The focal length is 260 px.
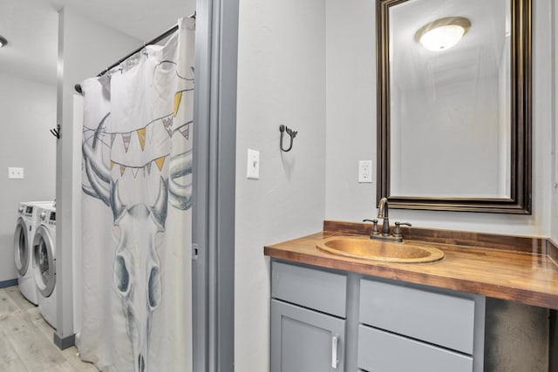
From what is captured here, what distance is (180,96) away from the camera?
118 centimetres

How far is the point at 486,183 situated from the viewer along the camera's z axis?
1.18 meters

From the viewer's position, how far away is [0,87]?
2932 mm

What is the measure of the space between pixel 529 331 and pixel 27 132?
15.3ft

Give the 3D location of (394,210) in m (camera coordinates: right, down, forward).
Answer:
(0.62, 0.13, 1.41)

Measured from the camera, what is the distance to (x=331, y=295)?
1.01m

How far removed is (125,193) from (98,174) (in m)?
0.40

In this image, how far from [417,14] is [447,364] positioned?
154 centimetres

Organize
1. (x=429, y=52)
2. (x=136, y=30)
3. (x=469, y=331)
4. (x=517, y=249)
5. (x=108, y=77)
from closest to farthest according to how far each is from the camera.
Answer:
(x=469, y=331) < (x=517, y=249) < (x=429, y=52) < (x=108, y=77) < (x=136, y=30)

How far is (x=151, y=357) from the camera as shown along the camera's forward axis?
51.1 inches

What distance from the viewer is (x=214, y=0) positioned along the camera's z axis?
0.95 m

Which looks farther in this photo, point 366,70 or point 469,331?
point 366,70

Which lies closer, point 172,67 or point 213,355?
point 213,355

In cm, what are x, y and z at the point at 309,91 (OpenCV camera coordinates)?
(17, -53, 147)

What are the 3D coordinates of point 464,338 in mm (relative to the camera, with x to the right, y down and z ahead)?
(546, 450, 770)

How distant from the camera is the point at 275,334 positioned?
3.77 feet

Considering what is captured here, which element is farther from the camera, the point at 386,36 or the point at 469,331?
the point at 386,36

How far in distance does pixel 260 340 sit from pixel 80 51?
2275mm

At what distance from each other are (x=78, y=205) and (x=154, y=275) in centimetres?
102

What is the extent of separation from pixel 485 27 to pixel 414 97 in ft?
1.27

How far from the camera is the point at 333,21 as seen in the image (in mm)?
1598

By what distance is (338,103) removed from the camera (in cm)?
158

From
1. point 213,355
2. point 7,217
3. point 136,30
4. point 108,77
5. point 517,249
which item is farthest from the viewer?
point 7,217
